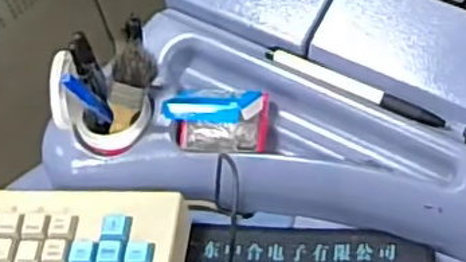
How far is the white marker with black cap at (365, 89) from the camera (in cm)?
51.7
